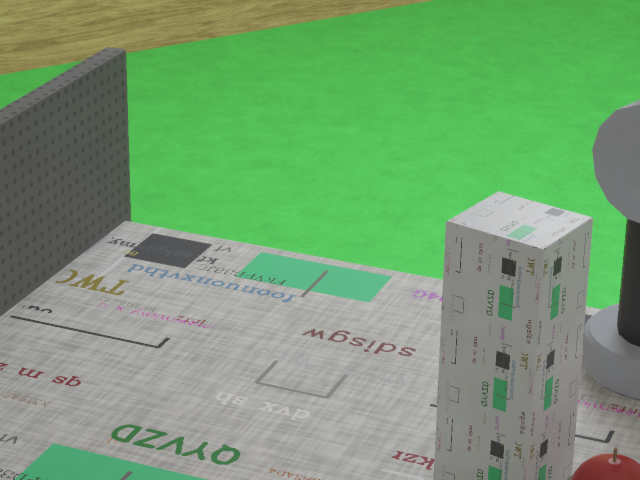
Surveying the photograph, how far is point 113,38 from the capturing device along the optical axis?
4.461m

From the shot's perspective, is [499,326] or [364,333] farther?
[364,333]

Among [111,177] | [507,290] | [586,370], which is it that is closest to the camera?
[507,290]

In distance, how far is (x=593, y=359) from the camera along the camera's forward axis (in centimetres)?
146.4

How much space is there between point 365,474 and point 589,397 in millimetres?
220

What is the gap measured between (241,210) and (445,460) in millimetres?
2305

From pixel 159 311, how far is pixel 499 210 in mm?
421

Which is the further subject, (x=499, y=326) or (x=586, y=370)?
(x=586, y=370)

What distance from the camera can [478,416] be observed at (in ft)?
4.209

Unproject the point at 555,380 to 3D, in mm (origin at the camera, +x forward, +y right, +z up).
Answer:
(1272, 166, -99)

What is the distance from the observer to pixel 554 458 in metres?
1.305

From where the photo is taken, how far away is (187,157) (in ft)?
12.648

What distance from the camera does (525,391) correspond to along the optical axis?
125.0 centimetres

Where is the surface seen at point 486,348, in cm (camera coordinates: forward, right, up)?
(125.9, 11.6, -7.6)

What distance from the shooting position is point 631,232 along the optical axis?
1432 millimetres

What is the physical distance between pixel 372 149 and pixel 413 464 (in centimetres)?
259.1

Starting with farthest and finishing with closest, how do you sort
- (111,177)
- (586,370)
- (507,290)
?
(111,177) → (586,370) → (507,290)

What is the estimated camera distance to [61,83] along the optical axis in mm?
1608

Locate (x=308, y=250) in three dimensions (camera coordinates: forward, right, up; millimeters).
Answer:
(3425, -22, -20)

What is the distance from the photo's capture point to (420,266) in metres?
3.367

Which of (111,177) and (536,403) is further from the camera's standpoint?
(111,177)

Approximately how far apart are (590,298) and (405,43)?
1.503 m
